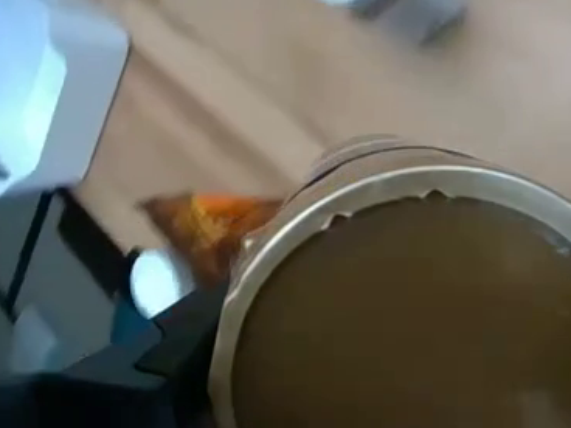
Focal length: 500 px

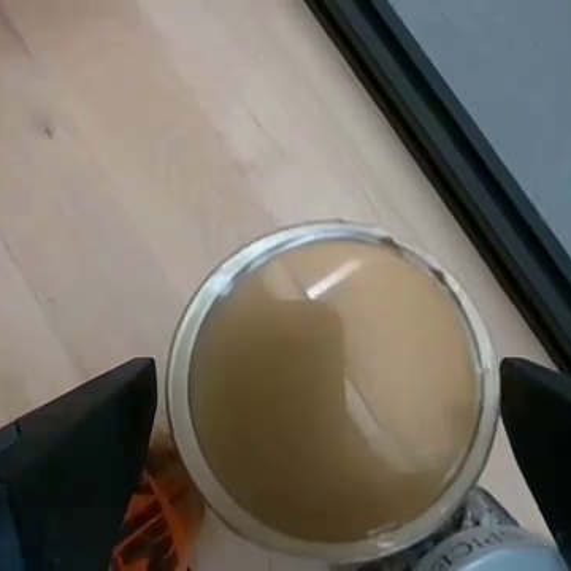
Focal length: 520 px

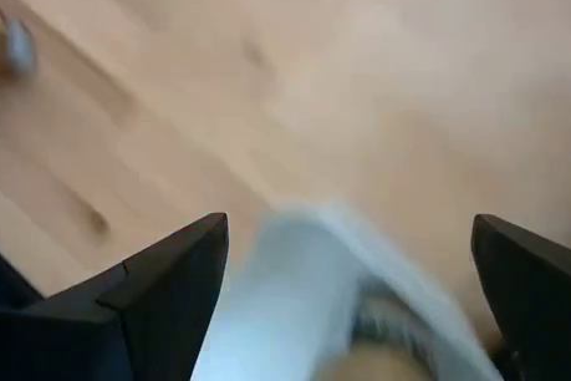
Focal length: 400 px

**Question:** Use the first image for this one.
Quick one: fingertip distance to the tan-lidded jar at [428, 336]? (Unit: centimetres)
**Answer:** The fingertips are 3.7 cm from the tan-lidded jar at [428, 336].

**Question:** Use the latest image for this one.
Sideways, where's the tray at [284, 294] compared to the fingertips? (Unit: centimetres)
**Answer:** Probably 3.0 cm left.

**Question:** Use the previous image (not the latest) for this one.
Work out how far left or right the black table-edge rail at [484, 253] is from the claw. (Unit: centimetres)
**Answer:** 7.1 cm right to line up with the black table-edge rail at [484, 253].

